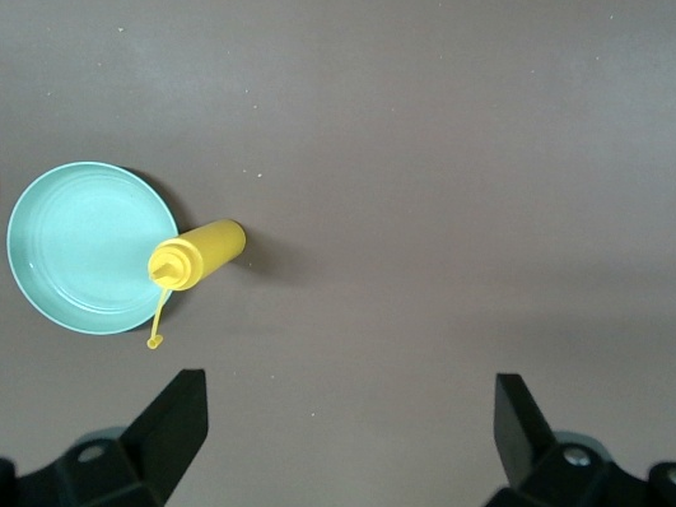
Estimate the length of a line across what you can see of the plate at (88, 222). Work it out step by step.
Real size: about 19.6 cm
Edges: (64, 326), (111, 166)
Size in the image = sqrt((111 - 64)^2 + (326 - 166)^2) = 167 px
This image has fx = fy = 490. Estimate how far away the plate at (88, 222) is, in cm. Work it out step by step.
Depth = focal length * real size / size in the image = 490 * 19.6 / 167 = 57.5 cm
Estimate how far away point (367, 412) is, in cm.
59.2
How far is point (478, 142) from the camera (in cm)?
55.3
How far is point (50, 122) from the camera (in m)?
0.56
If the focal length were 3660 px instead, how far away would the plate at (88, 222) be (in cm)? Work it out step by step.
Depth = focal length * real size / size in the image = 3660 * 19.6 / 167 = 429.6 cm
